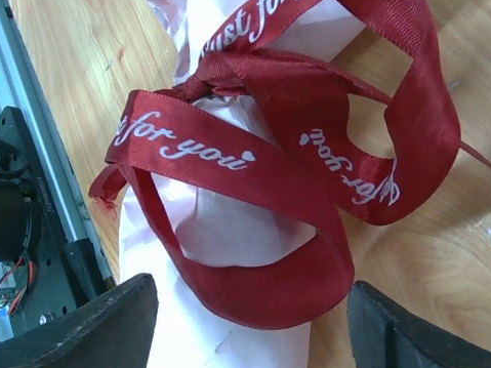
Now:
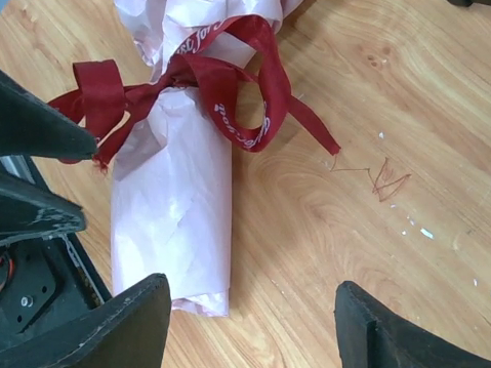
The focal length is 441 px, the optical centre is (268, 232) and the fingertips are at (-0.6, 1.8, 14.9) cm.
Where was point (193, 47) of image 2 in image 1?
[249, 30]
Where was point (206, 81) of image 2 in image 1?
[273, 96]
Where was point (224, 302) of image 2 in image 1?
out of view
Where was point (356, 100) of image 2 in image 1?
out of view
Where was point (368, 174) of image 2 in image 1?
out of view
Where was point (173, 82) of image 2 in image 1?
[211, 89]
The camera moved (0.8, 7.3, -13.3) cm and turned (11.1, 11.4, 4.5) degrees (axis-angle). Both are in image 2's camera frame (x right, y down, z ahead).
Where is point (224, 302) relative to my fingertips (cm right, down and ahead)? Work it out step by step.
In image 1: out of view, so can't triangulate
Depth by eye ~ 29.3 cm
Right of the camera = (x - centre x) * depth / focal length = (224 - 268) * 29.3 / 441 = -2.9 cm
Down from the camera = (y - centre y) * depth / focal length = (302 - 232) * 29.3 / 441 = 4.7 cm
Offset = (right, down, depth) - fingertips = (-2.9, 4.7, 29.3) - (-0.6, 1.8, 14.9) = (-2.3, 2.9, 14.4) cm
Between the fingers? no
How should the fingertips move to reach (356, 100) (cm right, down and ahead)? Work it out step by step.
In image 1: out of view, so can't triangulate
Depth by eye ~ 29.5 cm
Right of the camera = (x - centre x) * depth / focal length = (356 - 268) * 29.5 / 441 = 5.9 cm
Down from the camera = (y - centre y) * depth / focal length = (100 - 232) * 29.5 / 441 = -8.8 cm
Offset = (right, down, depth) - fingertips = (5.9, -8.8, 29.5) - (-0.6, 1.8, 14.9) = (6.5, -10.6, 14.6) cm
Between the fingers? no
